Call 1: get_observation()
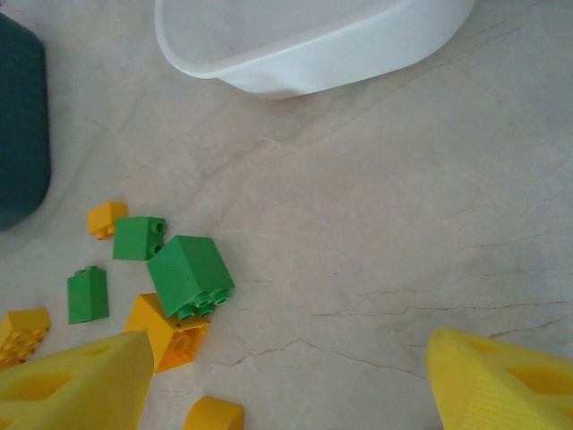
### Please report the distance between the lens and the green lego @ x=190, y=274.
Around 19.9 cm.

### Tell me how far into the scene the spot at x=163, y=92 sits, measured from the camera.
It's 27.9 cm away.

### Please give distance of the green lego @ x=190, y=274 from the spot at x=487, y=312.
Estimated: 14.9 cm.

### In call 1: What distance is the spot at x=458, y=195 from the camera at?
16.1 cm, roughly.

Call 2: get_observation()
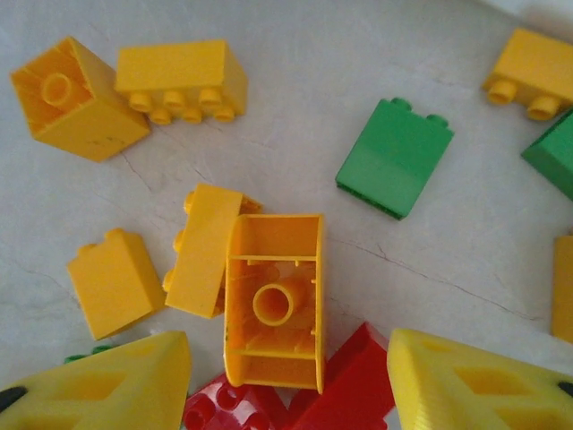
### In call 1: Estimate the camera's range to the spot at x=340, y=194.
Approximately 19.2 cm.

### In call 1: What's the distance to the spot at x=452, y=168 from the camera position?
Roughly 16.4 cm from the viewpoint.

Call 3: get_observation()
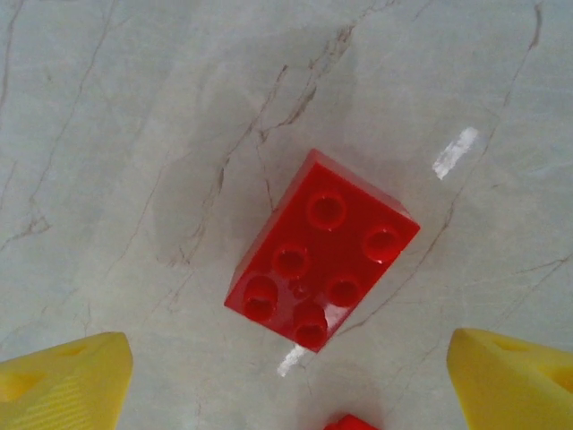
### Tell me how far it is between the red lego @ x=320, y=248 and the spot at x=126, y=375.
~6.1 cm

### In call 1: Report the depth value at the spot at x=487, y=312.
Somewhere near 15.0 cm.

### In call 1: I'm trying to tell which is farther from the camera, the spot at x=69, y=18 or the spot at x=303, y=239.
The spot at x=69, y=18, I'd say.

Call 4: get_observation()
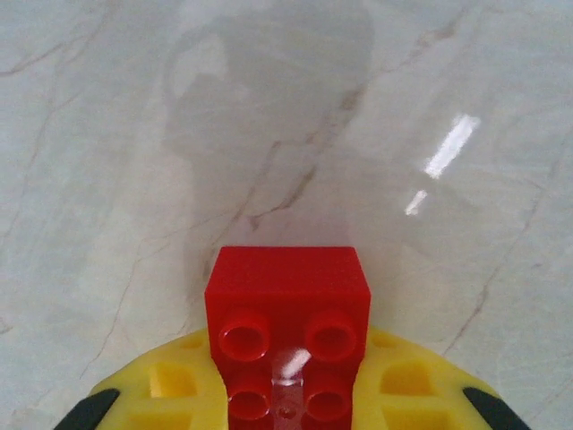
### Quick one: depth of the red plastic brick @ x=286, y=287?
6.9 cm, roughly.

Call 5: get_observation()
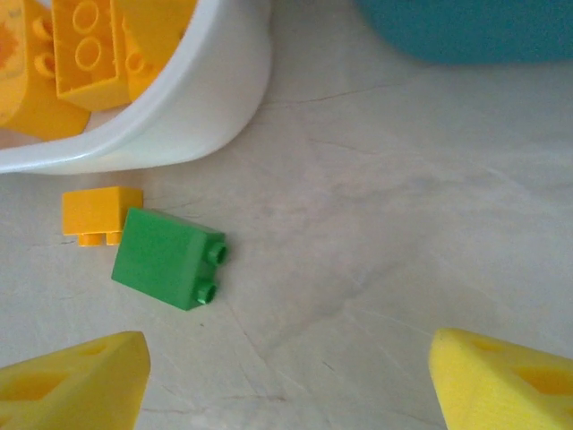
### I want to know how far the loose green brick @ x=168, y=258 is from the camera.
The depth is 13.7 cm.

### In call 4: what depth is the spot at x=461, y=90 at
7.0 cm, roughly.

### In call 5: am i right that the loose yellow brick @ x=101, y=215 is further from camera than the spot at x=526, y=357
Yes

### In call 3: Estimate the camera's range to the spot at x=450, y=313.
Depth: 11.8 cm.

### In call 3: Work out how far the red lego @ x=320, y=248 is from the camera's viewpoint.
It's about 8.9 cm away.

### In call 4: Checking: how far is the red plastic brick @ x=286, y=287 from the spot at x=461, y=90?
Around 5.2 cm.

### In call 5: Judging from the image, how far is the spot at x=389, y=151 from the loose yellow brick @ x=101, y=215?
approx 12.0 cm

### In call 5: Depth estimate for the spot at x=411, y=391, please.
It's about 12.3 cm away.

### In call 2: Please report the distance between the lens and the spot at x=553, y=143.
Close to 12.7 cm.

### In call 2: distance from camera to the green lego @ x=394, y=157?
Maybe 13.7 cm.

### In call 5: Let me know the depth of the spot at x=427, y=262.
I'd say 12.4 cm.

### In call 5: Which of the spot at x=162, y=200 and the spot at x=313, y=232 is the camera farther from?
The spot at x=162, y=200 is farther.

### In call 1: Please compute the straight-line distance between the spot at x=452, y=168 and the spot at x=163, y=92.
About 22.3 cm, straight-line.

